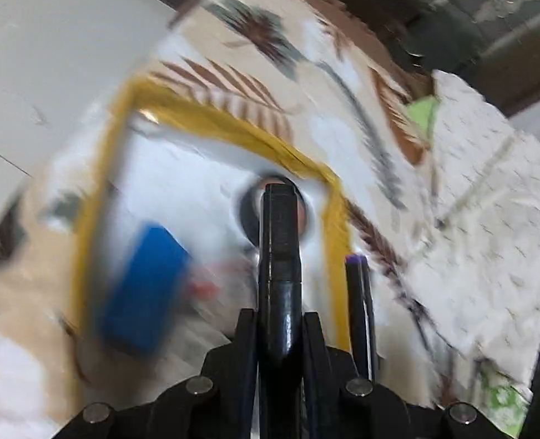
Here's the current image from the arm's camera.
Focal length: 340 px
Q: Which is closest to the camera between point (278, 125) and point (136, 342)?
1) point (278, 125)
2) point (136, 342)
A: 2
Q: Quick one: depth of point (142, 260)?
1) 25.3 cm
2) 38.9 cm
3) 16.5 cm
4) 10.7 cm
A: 3
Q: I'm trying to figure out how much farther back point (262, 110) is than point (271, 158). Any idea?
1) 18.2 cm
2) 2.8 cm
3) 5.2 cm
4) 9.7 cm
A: 3
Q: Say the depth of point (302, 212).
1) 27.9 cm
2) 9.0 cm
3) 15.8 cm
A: 1
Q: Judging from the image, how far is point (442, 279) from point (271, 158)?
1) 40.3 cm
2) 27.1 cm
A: 2
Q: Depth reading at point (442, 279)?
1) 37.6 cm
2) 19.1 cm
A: 1
